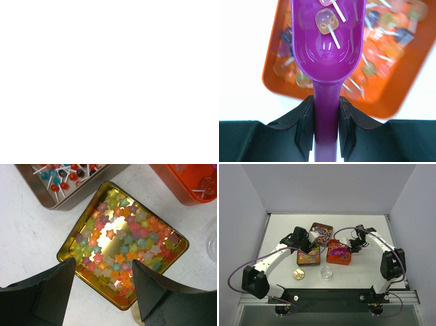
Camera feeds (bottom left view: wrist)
[request] Tell me if the gold tin at 64,255 is further right than the fingers. (Y/N)
[reply] N
[request] How far past the fingertips, in the pointing direction, is the gold tin at 64,255 in millimetres?
[reply] 75 mm
